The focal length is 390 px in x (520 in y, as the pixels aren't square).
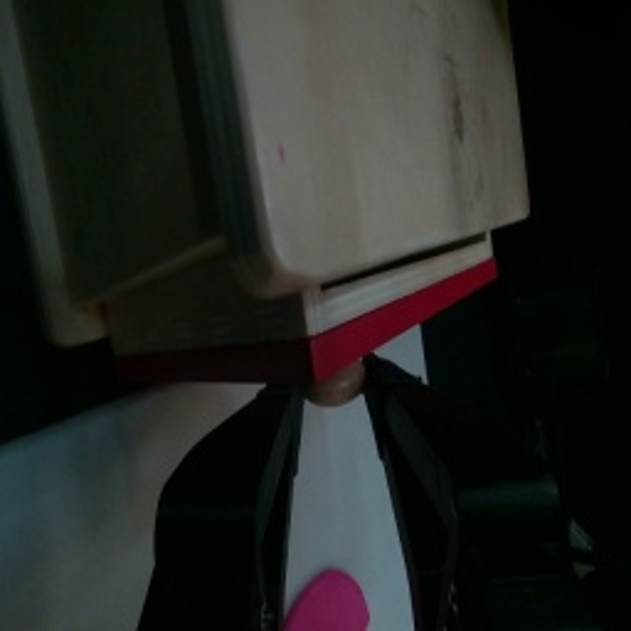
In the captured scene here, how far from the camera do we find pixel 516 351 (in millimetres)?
438

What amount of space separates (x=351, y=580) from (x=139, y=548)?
0.129 metres

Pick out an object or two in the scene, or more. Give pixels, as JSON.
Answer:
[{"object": "box", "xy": [343, 124]}, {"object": "knob", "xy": [343, 375]}]

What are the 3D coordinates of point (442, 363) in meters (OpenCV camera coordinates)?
(0.110, 0.028, 0.340)

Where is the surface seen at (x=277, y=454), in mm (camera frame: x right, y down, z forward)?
(-10, 24, 93)

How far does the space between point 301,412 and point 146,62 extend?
9.8cm

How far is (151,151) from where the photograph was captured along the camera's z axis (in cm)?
7.9

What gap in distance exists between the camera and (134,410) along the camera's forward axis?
0.471 feet

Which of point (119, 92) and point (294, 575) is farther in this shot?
point (294, 575)

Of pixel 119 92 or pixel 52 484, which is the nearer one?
pixel 119 92

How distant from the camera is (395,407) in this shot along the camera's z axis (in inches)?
4.18

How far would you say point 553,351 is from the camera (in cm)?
43.1

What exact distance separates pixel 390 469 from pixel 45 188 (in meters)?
0.123

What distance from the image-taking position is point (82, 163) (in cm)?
9.9

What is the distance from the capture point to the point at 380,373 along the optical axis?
0.415ft

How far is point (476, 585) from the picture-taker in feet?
0.220

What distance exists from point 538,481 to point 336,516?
167mm

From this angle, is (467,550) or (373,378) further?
(373,378)
